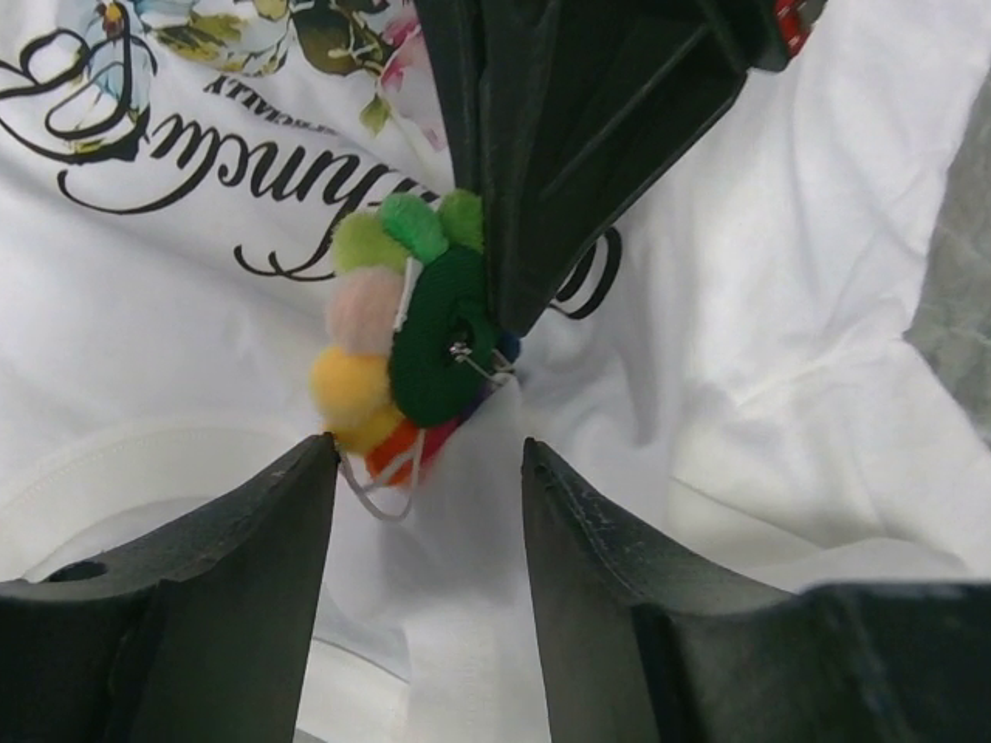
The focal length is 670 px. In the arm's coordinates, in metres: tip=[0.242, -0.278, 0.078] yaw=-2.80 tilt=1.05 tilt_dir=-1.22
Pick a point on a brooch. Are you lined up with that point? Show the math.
Brooch: at (411, 333)
Where the gripper would land if lowered straight down: (427, 454)
Offset right in the picture ≈ -0.003 m
Offset up in the picture ≈ 0.023 m
Picture right, in the arm's axes = (cos(yaw), sin(yaw)) = (cos(-2.80), sin(-2.80)) = (-0.942, -0.335)
Picture up, in the arm's axes = (-sin(yaw), cos(yaw)) = (0.335, -0.942)
Move = offset right × picture right + offset up × picture up = -0.003 × (-0.942, -0.335) + 0.023 × (0.335, -0.942) = (0.011, -0.021) m
Target = tip + move = (0.242, -0.278) + (0.011, -0.021) = (0.253, -0.299) m
Distance to move = √(0.011² + (-0.021)²) = 0.024 m
Lined up (within 0.02 m)? 0.024 ≥ 0.02, so no
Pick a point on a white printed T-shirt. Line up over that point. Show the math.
White printed T-shirt: at (33, 310)
Where the gripper would land if lowered straight down: (427, 454)
Offset right in the picture ≈ -0.129 m
Offset up in the picture ≈ 0.047 m
Picture right, in the arm's axes = (cos(yaw), sin(yaw)) = (cos(-2.80), sin(-2.80)) = (-0.942, -0.335)
Picture up, in the arm's axes = (-sin(yaw), cos(yaw)) = (0.335, -0.942)
Move = offset right × picture right + offset up × picture up = -0.129 × (-0.942, -0.335) + 0.047 × (0.335, -0.942) = (0.137, -0.001) m
Target = tip + move = (0.242, -0.278) + (0.137, -0.001) = (0.379, -0.279) m
Distance to move = √(0.137² + (-0.001)²) = 0.137 m
Lined up already (within 0.02 m)? 0.137 ≥ 0.02, so no
